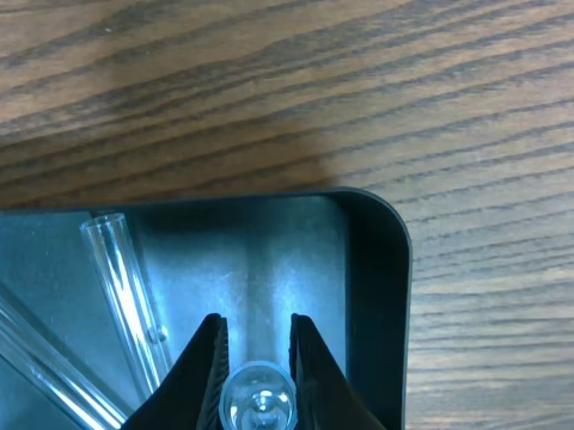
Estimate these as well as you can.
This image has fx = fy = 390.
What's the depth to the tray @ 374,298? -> Approximately 150 mm.
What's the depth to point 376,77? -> Approximately 151 mm.
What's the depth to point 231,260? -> Approximately 160 mm.
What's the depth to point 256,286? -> Approximately 163 mm.
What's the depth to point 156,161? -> Approximately 148 mm.
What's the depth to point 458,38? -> Approximately 151 mm.
